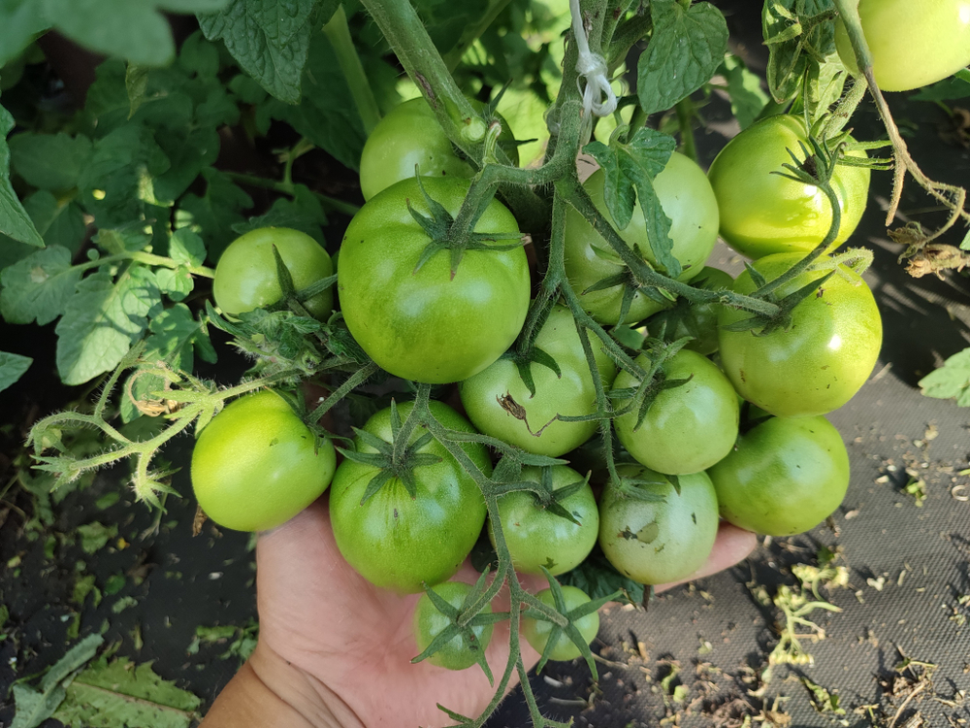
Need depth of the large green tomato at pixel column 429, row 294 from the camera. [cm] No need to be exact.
22
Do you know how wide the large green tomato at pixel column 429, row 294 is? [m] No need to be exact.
0.07
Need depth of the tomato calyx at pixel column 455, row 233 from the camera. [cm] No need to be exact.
22
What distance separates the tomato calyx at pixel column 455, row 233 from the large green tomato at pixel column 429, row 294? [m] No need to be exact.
0.02
